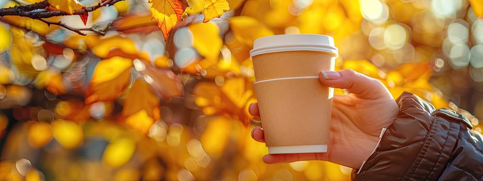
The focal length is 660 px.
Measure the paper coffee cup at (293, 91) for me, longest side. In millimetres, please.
Around 121 millimetres
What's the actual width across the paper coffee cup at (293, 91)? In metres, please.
Around 0.079 metres
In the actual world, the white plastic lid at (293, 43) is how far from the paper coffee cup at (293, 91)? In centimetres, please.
Around 4.9 centimetres
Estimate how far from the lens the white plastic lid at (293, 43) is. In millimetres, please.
Around 672 millimetres
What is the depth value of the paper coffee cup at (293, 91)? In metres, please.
Around 0.680 metres
